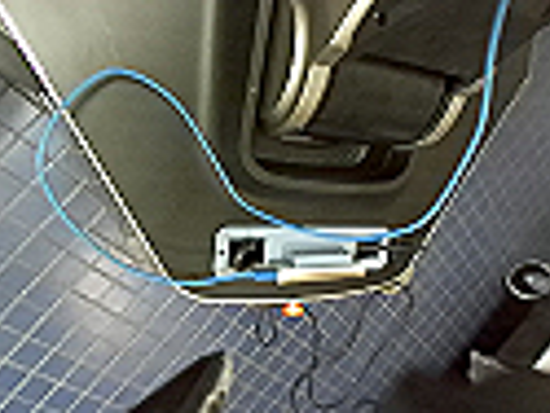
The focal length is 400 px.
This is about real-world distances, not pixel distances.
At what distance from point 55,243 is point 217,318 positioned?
0.342m

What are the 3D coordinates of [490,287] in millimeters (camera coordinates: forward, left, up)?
(1221, -679, -257)

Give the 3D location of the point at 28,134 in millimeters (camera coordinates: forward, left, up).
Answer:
(575, 356, 105)

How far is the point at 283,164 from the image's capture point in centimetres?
41.8

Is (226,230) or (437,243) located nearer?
(226,230)

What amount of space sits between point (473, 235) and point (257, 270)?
3.011ft

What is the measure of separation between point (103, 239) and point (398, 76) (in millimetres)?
541

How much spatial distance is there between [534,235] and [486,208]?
11.51 inches

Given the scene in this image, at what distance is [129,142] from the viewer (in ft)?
1.084

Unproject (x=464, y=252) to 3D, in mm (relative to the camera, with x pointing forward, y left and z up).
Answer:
(1113, -540, -132)

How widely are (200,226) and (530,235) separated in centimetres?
123.3

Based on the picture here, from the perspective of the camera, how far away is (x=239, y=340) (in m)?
0.855

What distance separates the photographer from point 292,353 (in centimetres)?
93.5

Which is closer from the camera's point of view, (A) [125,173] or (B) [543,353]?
(A) [125,173]

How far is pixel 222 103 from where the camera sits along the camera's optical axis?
352 mm

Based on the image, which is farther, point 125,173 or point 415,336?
point 415,336

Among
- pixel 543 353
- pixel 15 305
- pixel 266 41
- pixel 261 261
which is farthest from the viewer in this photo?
pixel 543 353

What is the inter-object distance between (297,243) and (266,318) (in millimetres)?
501

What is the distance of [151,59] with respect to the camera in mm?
326

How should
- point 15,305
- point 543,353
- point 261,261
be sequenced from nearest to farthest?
point 261,261, point 15,305, point 543,353

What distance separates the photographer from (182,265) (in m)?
0.369

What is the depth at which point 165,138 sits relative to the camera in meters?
0.343

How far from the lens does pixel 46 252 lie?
631 millimetres
